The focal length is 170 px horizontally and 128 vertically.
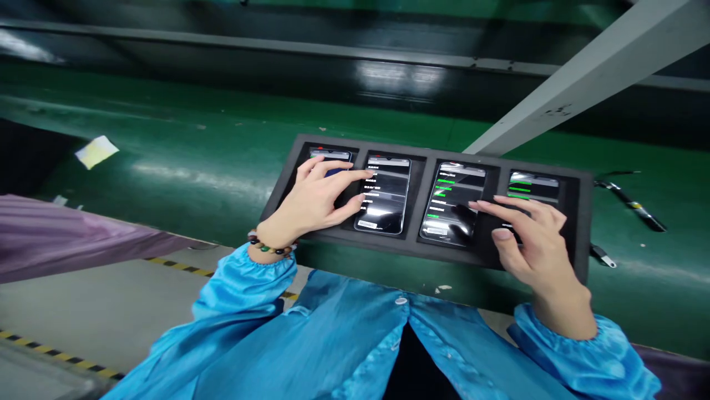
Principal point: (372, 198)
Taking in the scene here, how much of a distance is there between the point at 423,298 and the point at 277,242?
0.291m

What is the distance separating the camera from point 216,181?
41.3 centimetres

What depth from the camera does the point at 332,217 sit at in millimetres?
233

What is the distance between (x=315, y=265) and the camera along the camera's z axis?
1.164 feet

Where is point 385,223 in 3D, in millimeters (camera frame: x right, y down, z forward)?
(21, 55, 282)

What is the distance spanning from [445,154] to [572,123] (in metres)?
0.372

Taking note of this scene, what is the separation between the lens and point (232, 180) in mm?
412

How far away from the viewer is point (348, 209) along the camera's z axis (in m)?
0.237

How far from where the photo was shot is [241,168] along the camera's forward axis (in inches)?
16.46

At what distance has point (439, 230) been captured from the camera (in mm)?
271

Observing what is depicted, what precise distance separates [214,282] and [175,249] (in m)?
1.517

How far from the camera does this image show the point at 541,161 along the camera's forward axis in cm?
41.6

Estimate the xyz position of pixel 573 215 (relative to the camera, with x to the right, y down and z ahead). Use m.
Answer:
(0.299, 0.033, 0.257)

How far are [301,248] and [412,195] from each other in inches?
10.39

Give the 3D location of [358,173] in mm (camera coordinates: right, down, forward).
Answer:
(-20, -45, 233)

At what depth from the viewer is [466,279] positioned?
0.329 meters

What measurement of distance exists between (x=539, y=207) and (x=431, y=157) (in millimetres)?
168

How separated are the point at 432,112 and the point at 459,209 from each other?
322 mm
